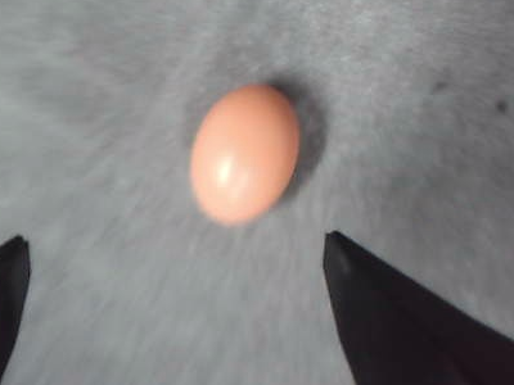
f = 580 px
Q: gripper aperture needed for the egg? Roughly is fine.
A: 4 cm
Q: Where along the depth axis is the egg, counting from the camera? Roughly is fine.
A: 23 cm
